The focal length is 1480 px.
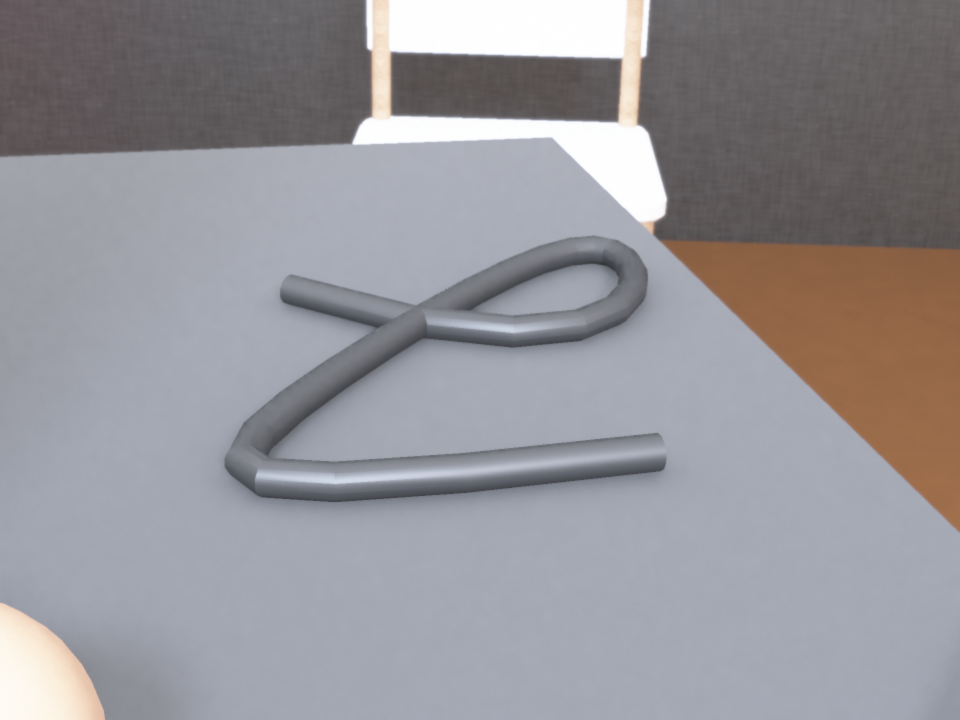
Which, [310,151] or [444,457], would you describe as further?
[310,151]

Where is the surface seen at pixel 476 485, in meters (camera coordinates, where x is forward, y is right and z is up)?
(0.238, -0.001, -0.020)

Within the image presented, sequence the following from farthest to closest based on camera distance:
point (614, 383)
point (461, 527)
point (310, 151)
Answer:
point (310, 151)
point (614, 383)
point (461, 527)

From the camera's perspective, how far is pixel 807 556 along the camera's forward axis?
22.5 centimetres

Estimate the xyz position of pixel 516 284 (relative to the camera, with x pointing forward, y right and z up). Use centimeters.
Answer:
(32.7, 0.8, 1.7)

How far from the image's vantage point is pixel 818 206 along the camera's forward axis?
10.431 ft

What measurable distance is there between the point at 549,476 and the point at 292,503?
42 mm

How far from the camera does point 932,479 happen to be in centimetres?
221.8

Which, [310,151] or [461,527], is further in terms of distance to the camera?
[310,151]

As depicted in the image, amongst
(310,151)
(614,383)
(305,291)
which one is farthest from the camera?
(310,151)

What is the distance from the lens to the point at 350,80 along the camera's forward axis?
10.186 ft

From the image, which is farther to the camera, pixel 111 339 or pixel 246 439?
pixel 111 339

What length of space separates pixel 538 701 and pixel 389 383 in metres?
0.101

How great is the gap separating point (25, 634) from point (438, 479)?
0.321 feet

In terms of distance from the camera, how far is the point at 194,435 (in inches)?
10.16

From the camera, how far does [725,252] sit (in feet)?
10.353

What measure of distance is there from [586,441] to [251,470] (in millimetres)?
55

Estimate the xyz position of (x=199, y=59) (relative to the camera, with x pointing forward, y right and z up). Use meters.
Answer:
(3.098, -0.586, 0.628)

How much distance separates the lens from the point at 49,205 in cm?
37.6

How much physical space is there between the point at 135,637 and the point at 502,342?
11.4 centimetres

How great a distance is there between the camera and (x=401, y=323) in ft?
0.956

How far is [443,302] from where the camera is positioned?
0.996ft

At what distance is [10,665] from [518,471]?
111mm
